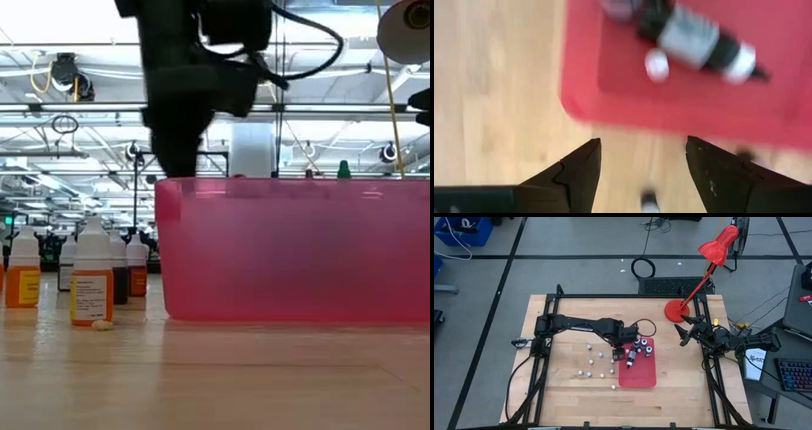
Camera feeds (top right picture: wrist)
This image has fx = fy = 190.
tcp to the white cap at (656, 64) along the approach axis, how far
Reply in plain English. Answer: I'd say 60 millimeters.
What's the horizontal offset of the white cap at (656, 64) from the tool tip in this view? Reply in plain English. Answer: It's 16 millimeters right.
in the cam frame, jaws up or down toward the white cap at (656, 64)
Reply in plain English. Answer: Move the hand up.
